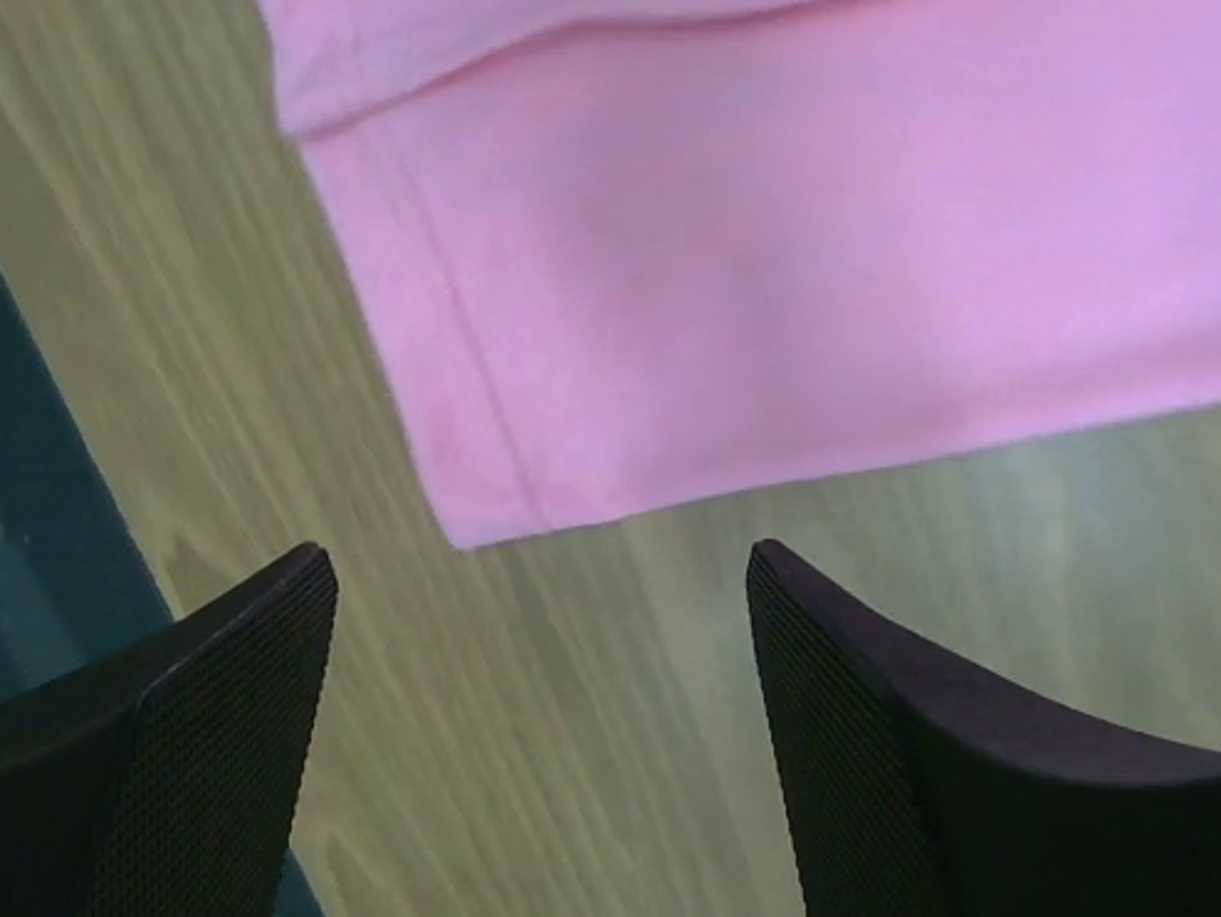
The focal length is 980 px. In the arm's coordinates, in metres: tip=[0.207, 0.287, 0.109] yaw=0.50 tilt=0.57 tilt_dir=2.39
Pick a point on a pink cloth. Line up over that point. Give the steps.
Pink cloth: at (745, 161)
Where the gripper would land: (623, 399)
Error right in the picture ≈ 0.025 m
Error up in the picture ≈ 0.055 m
Picture right, in the arm's axes = (cos(yaw), sin(yaw)) = (cos(0.50), sin(0.50)) = (0.878, 0.479)
Picture up, in the arm's axes = (-sin(yaw), cos(yaw)) = (-0.479, 0.878)
Move = error right × picture right + error up × picture up = 0.025 × (0.878, 0.479) + 0.055 × (-0.479, 0.878) = (-0.004, 0.060) m
New position = tip + move = (0.207, 0.287) + (-0.004, 0.060) = (0.203, 0.347) m
Length of the move = √((-0.004)² + 0.060²) = 0.060 m
Already lined up (within 0.02 m)? 0.060 ≥ 0.02, so no
